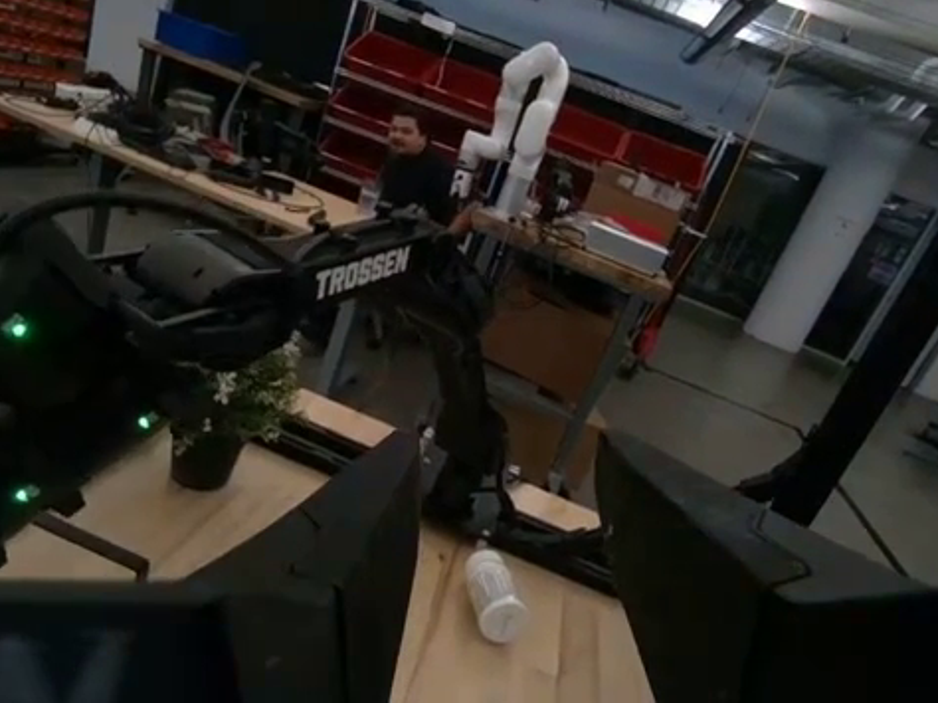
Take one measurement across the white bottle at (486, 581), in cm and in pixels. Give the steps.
True span ≈ 9.9 cm
Opposite edges: (473, 552), (511, 637)
Apparent span = √((511 − 473)² + (637 − 552)²) = 93 px
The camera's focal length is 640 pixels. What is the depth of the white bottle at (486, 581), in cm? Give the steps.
Distance from the camera = focal length × true span ÷ apparent span = 640 × 9.9 ÷ 93 = 68.1 cm
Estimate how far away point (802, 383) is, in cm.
557.6
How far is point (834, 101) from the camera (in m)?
5.355
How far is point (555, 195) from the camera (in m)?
2.708
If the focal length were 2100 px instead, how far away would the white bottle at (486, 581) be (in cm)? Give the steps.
Distance from the camera = focal length × true span ÷ apparent span = 2100 × 9.9 ÷ 93 = 223.5 cm
